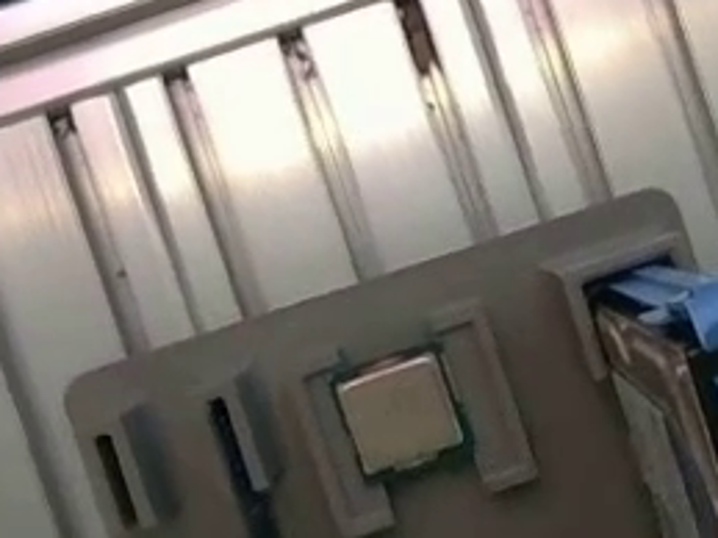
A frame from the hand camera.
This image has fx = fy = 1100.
Ignore everything else; how wide is the small chip in inches? Just the number. Answer: 1.3
Camera-to-small chip range in inches? Just the number. Answer: 13.5
